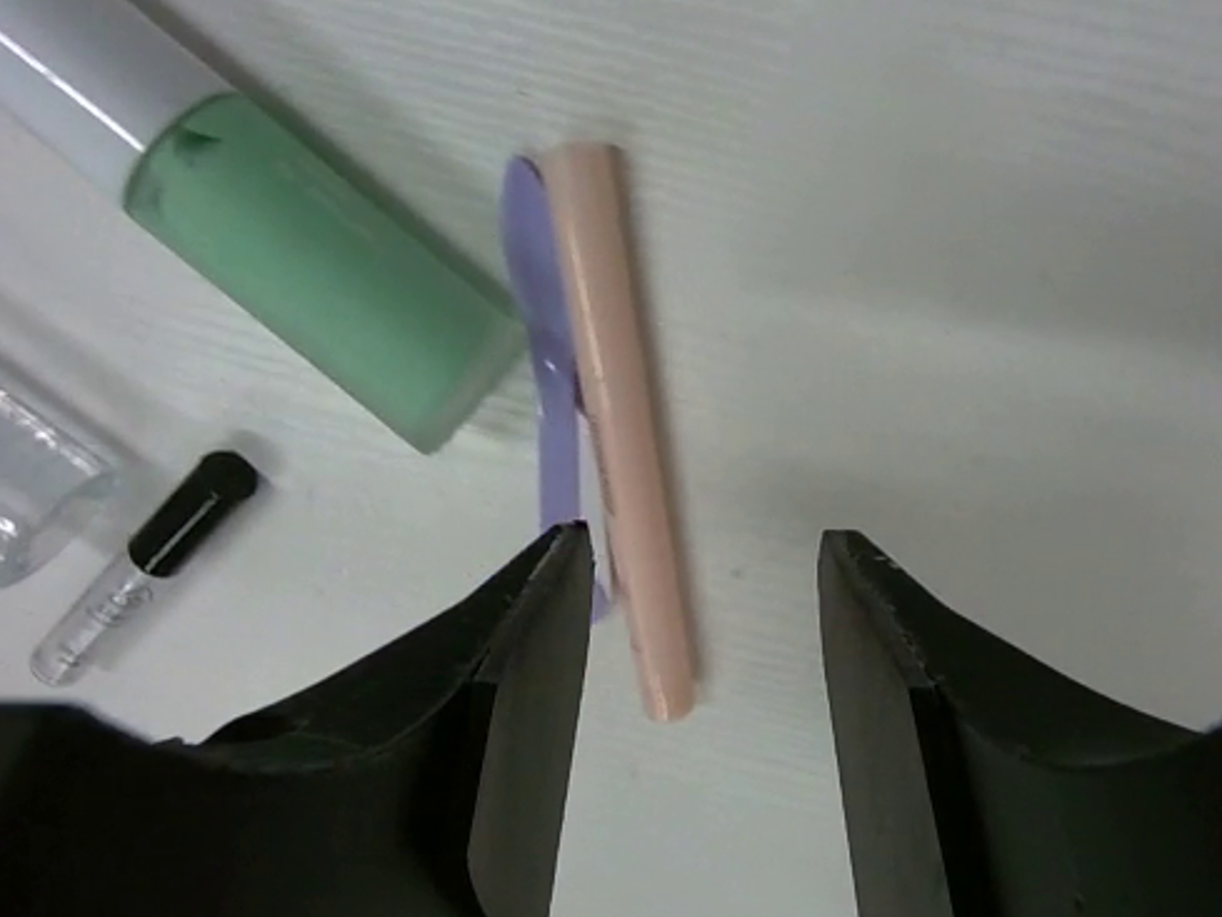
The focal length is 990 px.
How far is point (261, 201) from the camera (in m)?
0.172
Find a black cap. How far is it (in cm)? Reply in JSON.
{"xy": [223, 478], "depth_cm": 22.0}
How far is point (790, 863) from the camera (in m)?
0.252
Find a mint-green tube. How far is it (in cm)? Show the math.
Pixel: (363, 296)
Opposite edges: (166, 132), (484, 391)
Apparent span = √((484 − 166)² + (391 − 132)²) = 410 px
Actual span ≈ 7.0 cm
Depth = focal length × actual span / apparent span = 990 × 7.0 / 410 = 16.9 cm
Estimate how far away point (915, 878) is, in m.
0.083
